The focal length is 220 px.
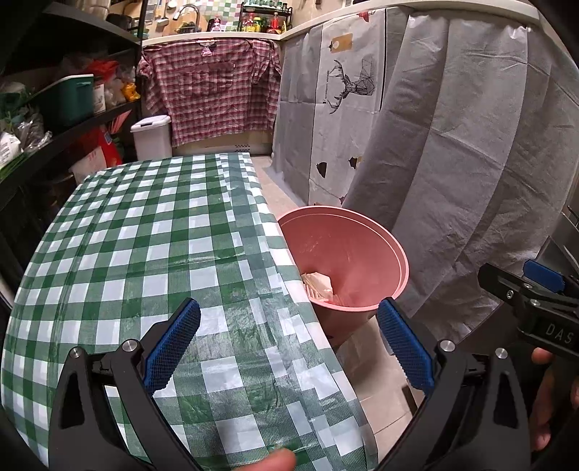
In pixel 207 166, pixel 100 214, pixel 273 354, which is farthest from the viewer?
pixel 207 166

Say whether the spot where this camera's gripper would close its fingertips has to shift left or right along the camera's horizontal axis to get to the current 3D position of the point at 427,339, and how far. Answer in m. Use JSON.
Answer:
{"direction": "right", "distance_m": 0.053}

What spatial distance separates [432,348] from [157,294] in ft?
0.828

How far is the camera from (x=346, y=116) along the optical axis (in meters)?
0.573

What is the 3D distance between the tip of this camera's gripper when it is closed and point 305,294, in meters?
0.117

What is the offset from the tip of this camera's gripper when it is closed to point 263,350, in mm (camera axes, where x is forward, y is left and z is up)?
(54, 24, -70)

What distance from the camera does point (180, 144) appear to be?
107.8 cm

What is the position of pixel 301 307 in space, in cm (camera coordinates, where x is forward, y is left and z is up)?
(22.5, -1.2, -7.4)

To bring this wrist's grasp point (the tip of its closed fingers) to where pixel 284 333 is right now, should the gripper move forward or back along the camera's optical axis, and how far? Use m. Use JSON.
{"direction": "forward", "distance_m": 0.069}

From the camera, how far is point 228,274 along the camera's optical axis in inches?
9.84

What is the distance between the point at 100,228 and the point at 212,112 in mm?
1070

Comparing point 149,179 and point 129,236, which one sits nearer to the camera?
point 129,236

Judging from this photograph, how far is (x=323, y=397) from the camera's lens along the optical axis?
0.150 meters

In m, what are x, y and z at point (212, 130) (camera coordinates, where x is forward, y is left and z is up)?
(1.144, 0.456, 0.613)

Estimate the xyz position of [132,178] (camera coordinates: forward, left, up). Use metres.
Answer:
(0.414, 0.371, 0.136)

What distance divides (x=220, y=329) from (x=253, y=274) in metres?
0.080

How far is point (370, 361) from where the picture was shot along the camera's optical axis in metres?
0.472

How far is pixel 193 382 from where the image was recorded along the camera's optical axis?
14.9 cm

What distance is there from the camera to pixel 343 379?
162mm

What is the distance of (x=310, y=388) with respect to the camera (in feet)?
0.518

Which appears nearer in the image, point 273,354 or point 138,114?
point 273,354

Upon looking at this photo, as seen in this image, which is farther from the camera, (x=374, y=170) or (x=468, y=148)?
(x=374, y=170)

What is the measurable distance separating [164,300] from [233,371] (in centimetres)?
10.9

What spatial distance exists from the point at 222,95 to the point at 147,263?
1171 millimetres

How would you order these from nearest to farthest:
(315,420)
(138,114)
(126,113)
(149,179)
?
(315,420), (149,179), (126,113), (138,114)

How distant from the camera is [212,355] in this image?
0.565 feet

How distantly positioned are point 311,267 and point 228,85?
3.668 feet
